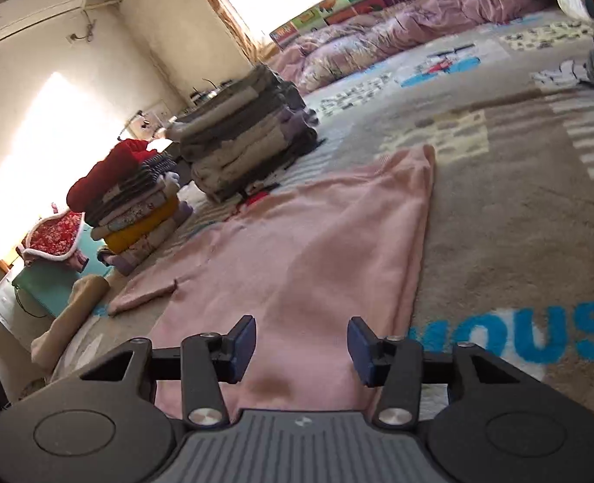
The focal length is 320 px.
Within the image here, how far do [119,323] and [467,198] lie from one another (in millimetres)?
465

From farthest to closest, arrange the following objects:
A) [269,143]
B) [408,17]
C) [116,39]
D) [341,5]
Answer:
[116,39]
[341,5]
[408,17]
[269,143]

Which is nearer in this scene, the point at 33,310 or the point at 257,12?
the point at 33,310

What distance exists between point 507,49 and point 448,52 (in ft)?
0.82

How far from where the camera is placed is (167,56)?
2.04 metres

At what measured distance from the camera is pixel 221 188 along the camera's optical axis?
607 mm

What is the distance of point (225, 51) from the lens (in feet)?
6.16

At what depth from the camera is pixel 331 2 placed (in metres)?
1.39

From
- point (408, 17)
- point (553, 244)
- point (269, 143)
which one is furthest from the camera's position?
point (408, 17)

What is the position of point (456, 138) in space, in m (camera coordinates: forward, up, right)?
(0.304, 0.111, 0.170)

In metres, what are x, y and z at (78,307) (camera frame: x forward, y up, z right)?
(0.538, -0.131, -0.445)

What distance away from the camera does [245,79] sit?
0.55 metres

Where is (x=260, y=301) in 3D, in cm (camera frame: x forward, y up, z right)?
(25.5, -4.8, -2.9)

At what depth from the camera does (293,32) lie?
158.5 centimetres

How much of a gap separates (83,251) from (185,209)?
33.23 inches

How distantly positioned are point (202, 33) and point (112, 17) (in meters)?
0.91

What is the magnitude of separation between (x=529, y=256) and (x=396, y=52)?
4.252ft

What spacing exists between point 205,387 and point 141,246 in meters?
0.64

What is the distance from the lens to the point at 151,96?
6.800 ft

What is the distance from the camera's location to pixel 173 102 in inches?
87.20

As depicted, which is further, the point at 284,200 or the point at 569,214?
the point at 284,200

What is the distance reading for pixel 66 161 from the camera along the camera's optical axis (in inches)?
60.41

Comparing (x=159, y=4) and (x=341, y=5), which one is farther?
(x=159, y=4)
